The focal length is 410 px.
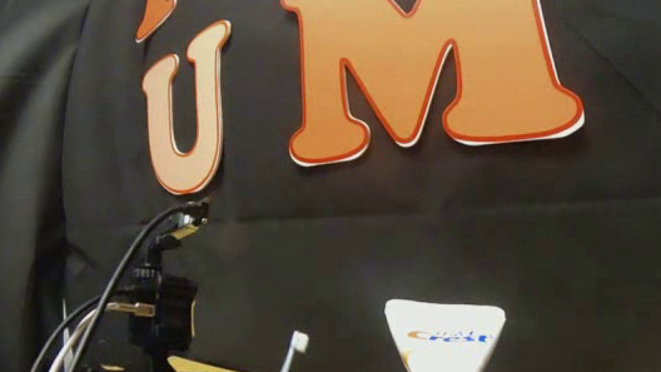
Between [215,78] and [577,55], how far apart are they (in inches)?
20.29

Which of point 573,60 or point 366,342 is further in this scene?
point 366,342

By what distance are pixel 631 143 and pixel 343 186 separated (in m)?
0.326

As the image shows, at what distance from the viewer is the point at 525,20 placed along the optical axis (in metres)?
0.348

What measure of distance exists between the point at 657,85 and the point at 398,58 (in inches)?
10.99

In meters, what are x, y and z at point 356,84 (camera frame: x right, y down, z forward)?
(0.025, -0.136, 0.465)

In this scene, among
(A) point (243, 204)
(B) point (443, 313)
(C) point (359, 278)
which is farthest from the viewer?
(A) point (243, 204)

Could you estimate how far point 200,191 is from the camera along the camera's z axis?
643 millimetres

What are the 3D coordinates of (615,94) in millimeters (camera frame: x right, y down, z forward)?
(264, -110, 307)

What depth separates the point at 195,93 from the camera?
25.43 inches

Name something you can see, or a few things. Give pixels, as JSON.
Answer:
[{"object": "toothbrush", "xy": [286, 371]}]

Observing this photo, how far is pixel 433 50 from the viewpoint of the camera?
406 millimetres

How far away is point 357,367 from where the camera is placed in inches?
20.07

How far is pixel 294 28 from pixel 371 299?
1.376ft

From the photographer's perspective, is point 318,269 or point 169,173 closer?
point 318,269

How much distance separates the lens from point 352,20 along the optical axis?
18.16 inches

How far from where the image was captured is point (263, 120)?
0.552 m

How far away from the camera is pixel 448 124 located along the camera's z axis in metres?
0.403
